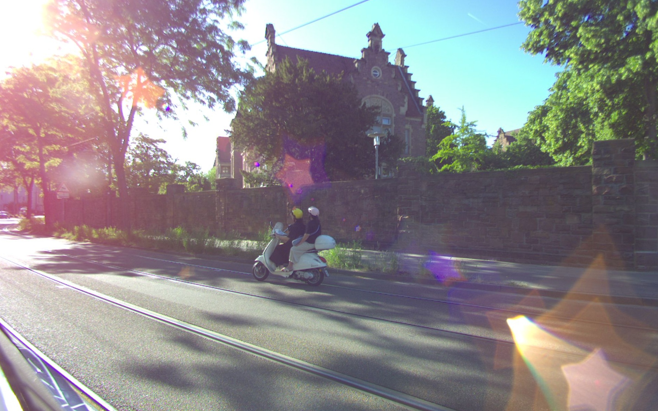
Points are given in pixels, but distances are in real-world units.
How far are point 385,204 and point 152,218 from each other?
15725 mm

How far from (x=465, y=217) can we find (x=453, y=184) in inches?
36.7

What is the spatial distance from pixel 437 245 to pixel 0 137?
42125 millimetres

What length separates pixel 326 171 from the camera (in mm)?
18823

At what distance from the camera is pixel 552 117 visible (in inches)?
585

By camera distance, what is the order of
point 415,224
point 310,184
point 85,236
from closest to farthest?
point 415,224
point 310,184
point 85,236

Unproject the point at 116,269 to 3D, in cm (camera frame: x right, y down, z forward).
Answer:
(-574, 168, 926)

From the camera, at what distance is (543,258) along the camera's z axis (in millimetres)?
8357

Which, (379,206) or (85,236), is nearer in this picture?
(379,206)

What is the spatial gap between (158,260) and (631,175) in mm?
12726

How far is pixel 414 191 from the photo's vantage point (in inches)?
409

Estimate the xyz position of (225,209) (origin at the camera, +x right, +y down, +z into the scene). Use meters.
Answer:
(-4.87, 0.19, 16.15)

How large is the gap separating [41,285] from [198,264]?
147 inches

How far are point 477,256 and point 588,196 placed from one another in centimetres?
279

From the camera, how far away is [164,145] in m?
44.6

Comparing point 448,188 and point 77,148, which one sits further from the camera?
point 77,148

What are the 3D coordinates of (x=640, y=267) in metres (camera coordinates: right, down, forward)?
(6.50, 1.27, 7.32)

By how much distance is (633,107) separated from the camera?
1474 cm

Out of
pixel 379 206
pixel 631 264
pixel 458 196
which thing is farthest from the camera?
pixel 379 206

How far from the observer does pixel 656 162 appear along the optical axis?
7.30m

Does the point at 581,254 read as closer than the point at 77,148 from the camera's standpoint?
Yes

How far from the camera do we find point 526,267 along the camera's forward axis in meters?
8.00

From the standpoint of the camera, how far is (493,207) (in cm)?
913
